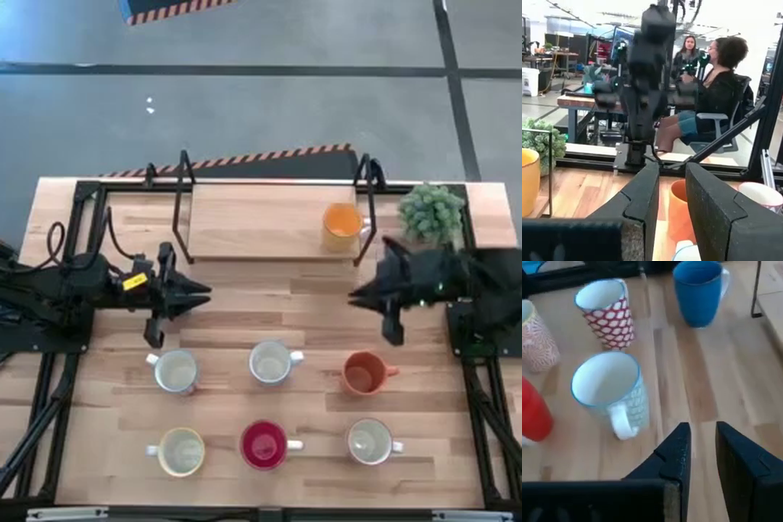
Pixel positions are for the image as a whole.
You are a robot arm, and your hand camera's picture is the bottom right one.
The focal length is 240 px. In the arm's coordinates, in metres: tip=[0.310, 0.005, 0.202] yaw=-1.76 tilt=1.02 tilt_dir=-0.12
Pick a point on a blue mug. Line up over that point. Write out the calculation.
Blue mug: pixel (698, 290)
Where the gripper would land: (711, 517)
Offset right in the image ~ 0.005 m (as if seen from straight overhead; perspective puts the point's pixel left of the landing spot)
Offset up in the image ~ 0.323 m
Image right, in the arm's axes = (cos(yaw), sin(yaw)) = (cos(-1.76), sin(-1.76)) = (-0.188, -0.982)
Image up, in the arm's axes = (-sin(yaw), cos(yaw)) = (0.982, -0.188)
Move = offset right * image right + offset up * image up = 0.005 * (-0.188, -0.982) + 0.323 * (0.982, -0.188) = (0.316, -0.066) m
Target = tip + move = (0.310, 0.005) + (0.316, -0.066) = (0.626, -0.061) m
Distance to move = sqrt(0.316**2 + (-0.066)**2) = 0.323 m
Lined up to begin with (within 0.02 m)? 0.323 >= 0.02, so no
